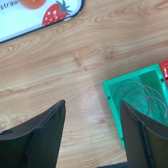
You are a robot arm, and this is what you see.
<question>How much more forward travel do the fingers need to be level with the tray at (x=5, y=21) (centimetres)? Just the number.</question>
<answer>32.5</answer>
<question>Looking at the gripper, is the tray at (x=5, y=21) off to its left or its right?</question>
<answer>left</answer>
